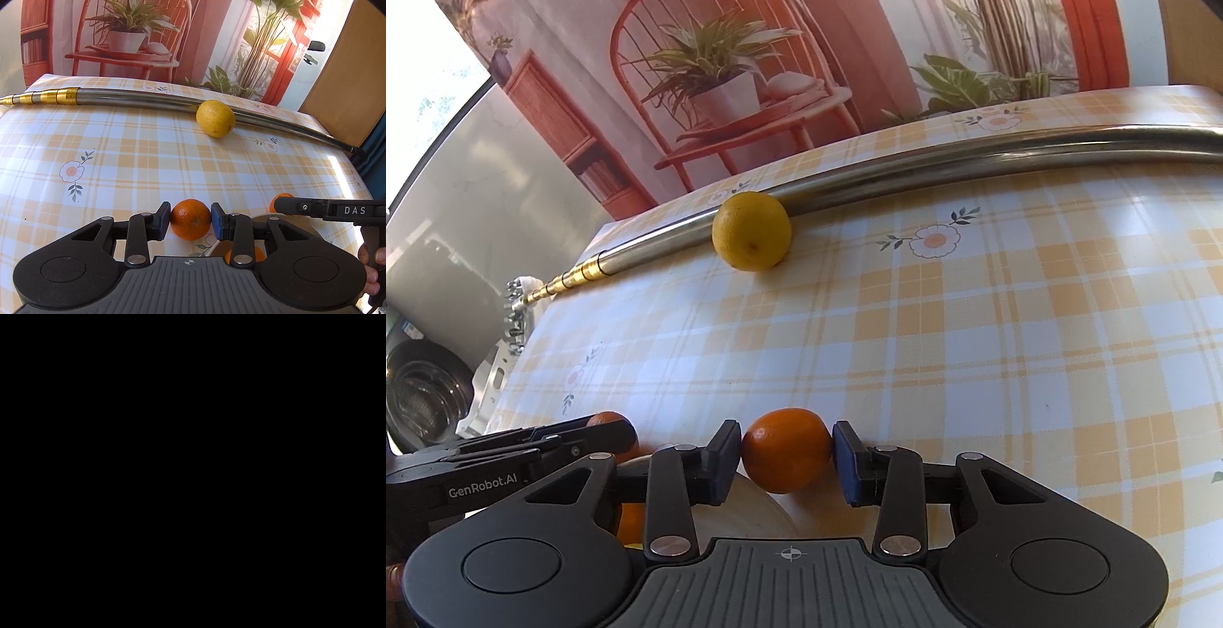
As the crow flies, the orange at column 190, row 219 to the surface at column 82, row 204 is 4.4 inches.
As the crow flies, the metal pole at column 145, row 96 to the checked worktop at column 145, row 150 is 3.9 inches.
As the crow flies, the lemon at column 215, row 118 to the surface at column 321, row 71 is 23.8 inches.
As the crow flies, the surface at column 271, row 40 to the surface at column 209, row 47 is 10.1 inches.
